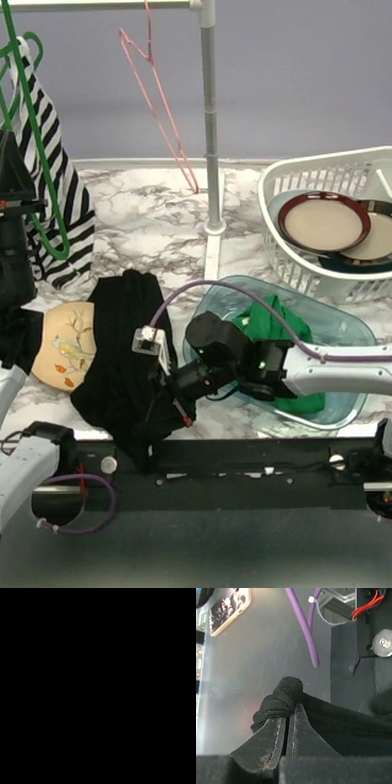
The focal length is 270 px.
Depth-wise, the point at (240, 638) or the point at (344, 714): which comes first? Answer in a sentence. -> It's the point at (344, 714).
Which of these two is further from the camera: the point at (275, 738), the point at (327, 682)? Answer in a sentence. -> The point at (327, 682) is the farther one.
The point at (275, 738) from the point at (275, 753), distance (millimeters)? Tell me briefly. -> About 13 mm.
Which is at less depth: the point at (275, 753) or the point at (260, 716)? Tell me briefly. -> The point at (275, 753), I think.
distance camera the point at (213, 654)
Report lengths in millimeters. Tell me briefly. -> 581 mm or so.
